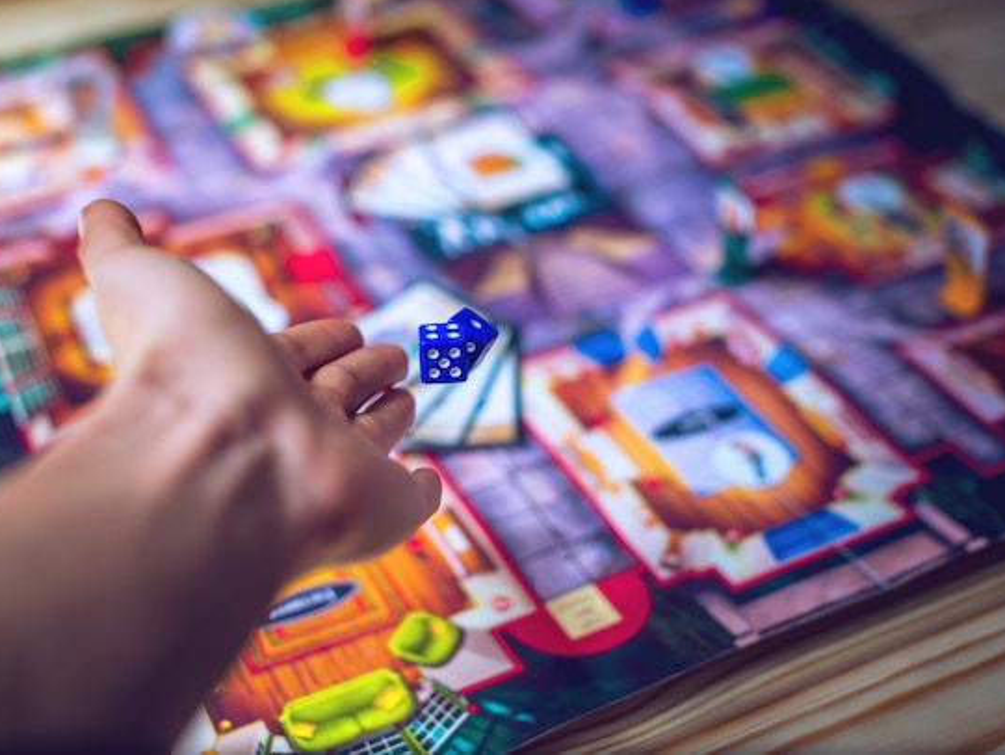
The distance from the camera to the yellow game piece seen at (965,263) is 0.73m.
